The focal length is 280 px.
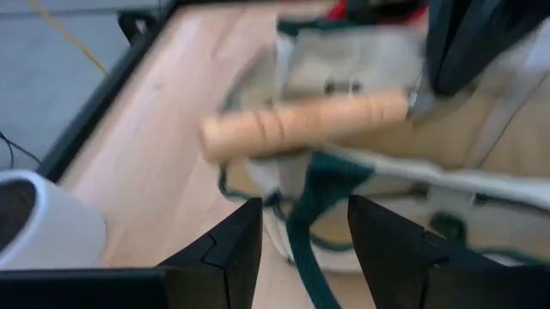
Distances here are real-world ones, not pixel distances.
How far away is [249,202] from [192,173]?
21.2 centimetres

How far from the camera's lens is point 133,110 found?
14.59 inches

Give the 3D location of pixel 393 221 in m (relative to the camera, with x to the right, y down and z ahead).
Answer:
(0.034, 0.019, 0.080)

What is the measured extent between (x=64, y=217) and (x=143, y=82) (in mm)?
240

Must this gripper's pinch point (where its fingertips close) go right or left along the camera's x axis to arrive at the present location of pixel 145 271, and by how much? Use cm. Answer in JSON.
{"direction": "left", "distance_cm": 2.7}

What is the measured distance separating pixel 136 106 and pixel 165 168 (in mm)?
127

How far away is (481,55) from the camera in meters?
0.13

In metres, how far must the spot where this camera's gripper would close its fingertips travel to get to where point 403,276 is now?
0.05

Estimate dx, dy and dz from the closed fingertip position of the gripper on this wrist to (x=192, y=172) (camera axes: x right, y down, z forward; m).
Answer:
(-0.101, -0.003, 0.188)

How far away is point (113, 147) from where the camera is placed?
33.7 centimetres

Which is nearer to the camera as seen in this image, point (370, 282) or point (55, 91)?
point (370, 282)

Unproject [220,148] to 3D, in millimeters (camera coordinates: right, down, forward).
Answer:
(-18, -3, 90)

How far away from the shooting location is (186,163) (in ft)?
1.00

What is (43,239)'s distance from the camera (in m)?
0.20

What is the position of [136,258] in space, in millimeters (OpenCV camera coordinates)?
(-128, 92, 251)

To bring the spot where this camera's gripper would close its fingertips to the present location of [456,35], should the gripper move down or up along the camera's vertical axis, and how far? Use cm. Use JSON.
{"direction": "up", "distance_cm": 7.8}

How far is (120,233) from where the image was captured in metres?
0.27

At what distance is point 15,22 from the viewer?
2.68 metres

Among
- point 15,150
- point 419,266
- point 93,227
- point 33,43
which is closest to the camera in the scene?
point 419,266

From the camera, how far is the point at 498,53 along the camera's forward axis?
135 millimetres

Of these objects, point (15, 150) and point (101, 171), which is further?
point (15, 150)

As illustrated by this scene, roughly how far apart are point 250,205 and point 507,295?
7.0 centimetres

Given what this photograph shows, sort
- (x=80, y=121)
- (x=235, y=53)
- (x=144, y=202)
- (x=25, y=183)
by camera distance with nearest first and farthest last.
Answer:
(x=25, y=183) → (x=144, y=202) → (x=80, y=121) → (x=235, y=53)

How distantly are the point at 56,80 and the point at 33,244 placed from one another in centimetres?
241.4

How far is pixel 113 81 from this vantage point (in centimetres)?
39.0

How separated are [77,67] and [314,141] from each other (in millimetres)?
2584

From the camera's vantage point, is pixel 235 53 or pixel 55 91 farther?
pixel 55 91
